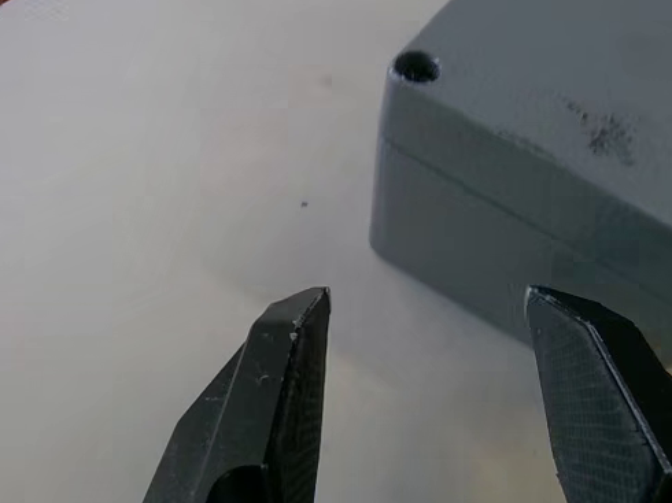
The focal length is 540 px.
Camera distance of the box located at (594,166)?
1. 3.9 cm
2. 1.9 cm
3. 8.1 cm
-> 3
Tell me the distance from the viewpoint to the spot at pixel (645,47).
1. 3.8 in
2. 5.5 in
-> 1
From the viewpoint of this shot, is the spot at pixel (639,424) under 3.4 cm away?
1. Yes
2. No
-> 2
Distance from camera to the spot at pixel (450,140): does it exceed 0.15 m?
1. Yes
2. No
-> 2
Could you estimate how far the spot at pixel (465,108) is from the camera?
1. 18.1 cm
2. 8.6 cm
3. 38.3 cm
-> 2
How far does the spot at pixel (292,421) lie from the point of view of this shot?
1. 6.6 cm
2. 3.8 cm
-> 1
